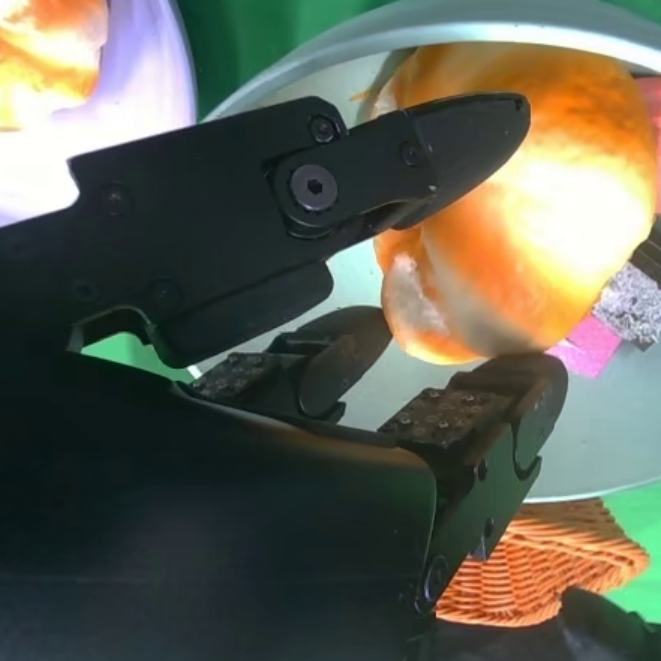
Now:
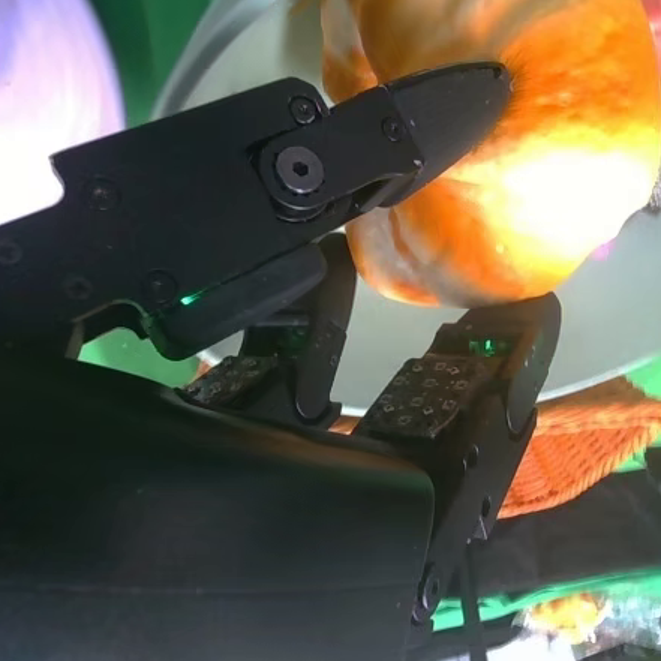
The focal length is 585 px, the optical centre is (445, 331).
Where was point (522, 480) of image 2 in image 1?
[491, 586]
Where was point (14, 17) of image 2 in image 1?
[136, 56]
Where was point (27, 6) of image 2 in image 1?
[148, 50]
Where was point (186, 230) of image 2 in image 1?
on the gripper
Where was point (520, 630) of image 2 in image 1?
out of view
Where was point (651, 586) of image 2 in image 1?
out of view
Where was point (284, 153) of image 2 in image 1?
moved
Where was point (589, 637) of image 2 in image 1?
out of view
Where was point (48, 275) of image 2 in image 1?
on the gripper
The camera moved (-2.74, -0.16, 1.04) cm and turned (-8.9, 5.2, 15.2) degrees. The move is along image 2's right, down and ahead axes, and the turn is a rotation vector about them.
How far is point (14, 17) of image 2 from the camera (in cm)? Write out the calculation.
Match in image 1: (136, 56)
Lens distortion: small
Corrected for the turn = (136, 56) rotated by (8.9, -5.2, -15.2) degrees = (-50, 30)
Disparity in x = -50 - 14 = -64 px
Pixels from centre = -50 - 445 = -495 px
Depth = (focal length · move right - pixels from centre · move ahead) / disparity = (585 · (-2.74) - (-495) · 1.04) / (-64) = (-1602.9 - (-514.8)) / (-64) = -1088.1 / (-64) = 17.0 cm
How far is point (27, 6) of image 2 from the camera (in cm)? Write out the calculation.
Match in image 1: (148, 50)
Lens distortion: small
Corrected for the turn = (148, 50) rotated by (8.9, -5.2, -15.2) degrees = (-39, 20)
Disparity in x = -39 - 27 = -66 px
Pixels from centre = -39 - 445 = -484 px
Depth = (focal length · move right - pixels from centre · move ahead) / disparity = (585 · (-2.74) - (-484) · 1.04) / (-66) = (-1602.9 - (-503.36)) / (-66) = -1099.54 / (-66) = 16.7 cm
